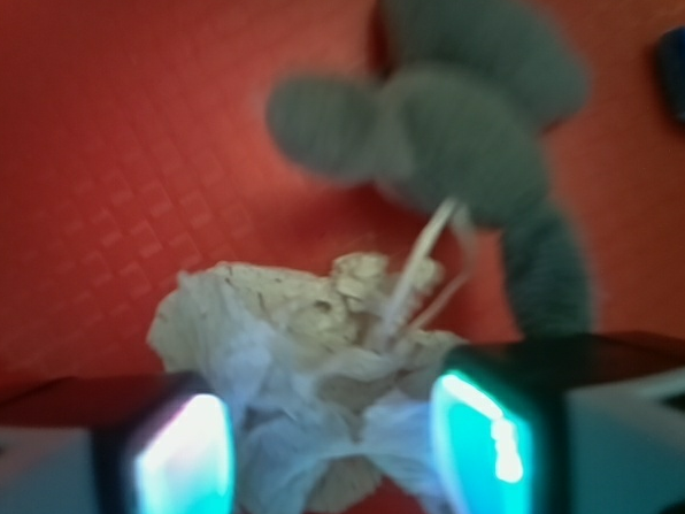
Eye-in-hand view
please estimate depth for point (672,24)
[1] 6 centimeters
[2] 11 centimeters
2
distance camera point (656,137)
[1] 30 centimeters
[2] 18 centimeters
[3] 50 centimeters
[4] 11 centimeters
4
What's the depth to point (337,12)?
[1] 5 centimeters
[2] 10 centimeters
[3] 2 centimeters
2
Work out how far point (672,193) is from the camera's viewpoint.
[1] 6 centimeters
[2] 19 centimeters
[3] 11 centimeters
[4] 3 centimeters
3
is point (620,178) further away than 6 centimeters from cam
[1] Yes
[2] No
1
